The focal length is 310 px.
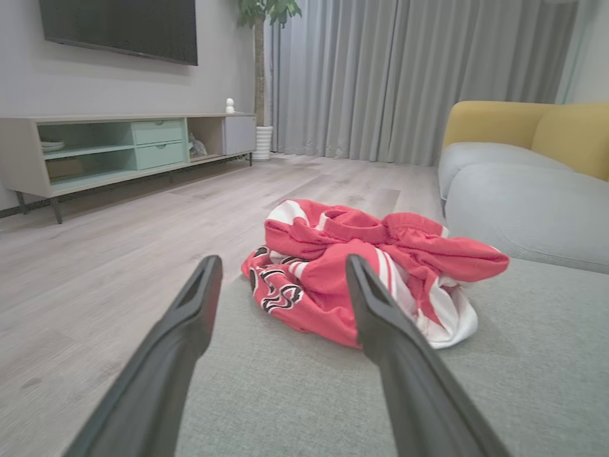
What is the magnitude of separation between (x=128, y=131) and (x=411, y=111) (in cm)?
294.4

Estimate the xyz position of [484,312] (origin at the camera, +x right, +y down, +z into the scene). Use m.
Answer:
(0.182, 0.086, 0.319)

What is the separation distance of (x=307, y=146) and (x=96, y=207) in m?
2.800

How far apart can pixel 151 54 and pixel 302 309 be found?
2489mm

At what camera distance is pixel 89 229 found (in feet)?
4.767

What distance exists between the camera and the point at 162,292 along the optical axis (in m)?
0.976

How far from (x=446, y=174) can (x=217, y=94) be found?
7.481ft

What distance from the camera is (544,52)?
3047mm

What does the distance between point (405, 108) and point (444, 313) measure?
12.253 feet

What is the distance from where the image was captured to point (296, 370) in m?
0.250

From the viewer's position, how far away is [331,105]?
3.827 metres

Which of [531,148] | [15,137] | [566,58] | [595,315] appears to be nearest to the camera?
[595,315]

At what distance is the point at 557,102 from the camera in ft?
9.875

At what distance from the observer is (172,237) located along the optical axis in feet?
4.652

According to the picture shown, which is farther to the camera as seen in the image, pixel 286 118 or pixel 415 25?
pixel 286 118

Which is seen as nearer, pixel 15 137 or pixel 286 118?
pixel 15 137

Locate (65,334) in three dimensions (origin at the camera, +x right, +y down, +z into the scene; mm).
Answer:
(-638, 283, 757)

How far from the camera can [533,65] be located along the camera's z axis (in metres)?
3.103

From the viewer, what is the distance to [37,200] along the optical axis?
1.682 metres

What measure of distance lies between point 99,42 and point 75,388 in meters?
1.976

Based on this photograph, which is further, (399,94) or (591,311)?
(399,94)

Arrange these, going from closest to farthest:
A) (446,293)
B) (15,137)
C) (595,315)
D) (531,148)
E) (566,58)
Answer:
(446,293) < (595,315) < (15,137) < (531,148) < (566,58)

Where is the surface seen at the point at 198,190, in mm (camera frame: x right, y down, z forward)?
(-771, -274, 2213)
